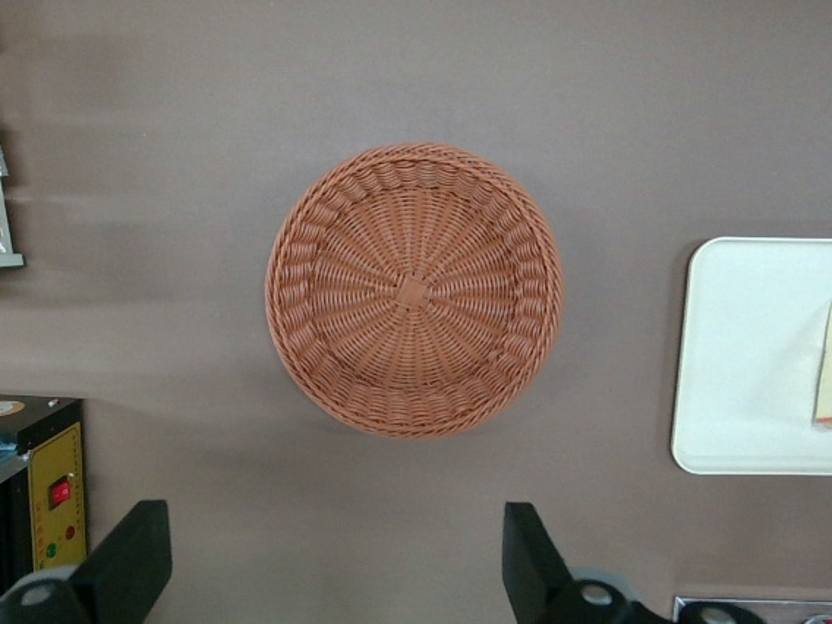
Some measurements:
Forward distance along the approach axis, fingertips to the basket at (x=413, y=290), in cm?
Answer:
I'd say 44.7 centimeters.
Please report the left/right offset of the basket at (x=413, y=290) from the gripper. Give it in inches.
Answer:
Something like 1.8 inches to the right.
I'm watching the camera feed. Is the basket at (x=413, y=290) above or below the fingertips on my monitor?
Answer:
In the image, the basket at (x=413, y=290) is above the fingertips.
